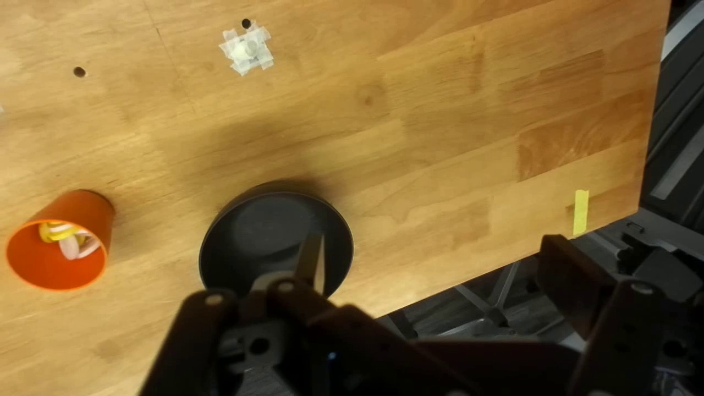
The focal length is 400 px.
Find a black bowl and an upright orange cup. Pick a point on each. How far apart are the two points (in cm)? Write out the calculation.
Black bowl: at (260, 233), depth ~ 49.8 cm
Upright orange cup: at (92, 212), depth ~ 38.9 cm
Gap across the image ~ 14.0 cm
Depth gap = 49.8 - 38.9 = 10.9 cm
Straight-line distance = sqrt(gap across the image**2 + depth gap**2) = sqrt(14.0**2 + 10.9**2) = 17.7 cm
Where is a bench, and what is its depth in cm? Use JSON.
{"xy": [418, 186], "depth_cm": 53.4}
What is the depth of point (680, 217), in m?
0.753
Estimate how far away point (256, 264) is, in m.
0.512
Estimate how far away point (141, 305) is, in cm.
50.7
